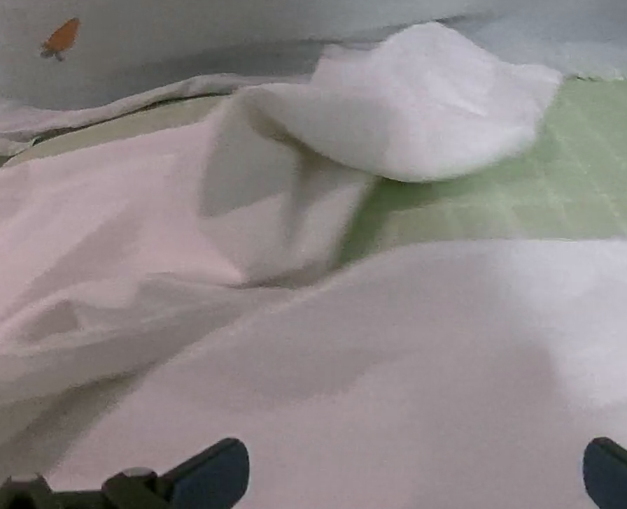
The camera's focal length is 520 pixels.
Depth reading at the bunched white sleeve at column 424, row 115? Report lengths in inches. -> 14.4 inches
Depth reading at the surface at column 581, row 296? Report lengths in inches. -> 10.2 inches
Depth reading at the surface at column 426, row 473? Report lengths in inches. -> 7.9 inches
Depth reading at the surface at column 282, row 426? Report lengths in inches. -> 8.8 inches
Depth reading at the surface at column 518, row 328? Report lengths in inches. -> 9.9 inches
Depth reading at the surface at column 562, row 177? Report lengths in inches. -> 13.7 inches
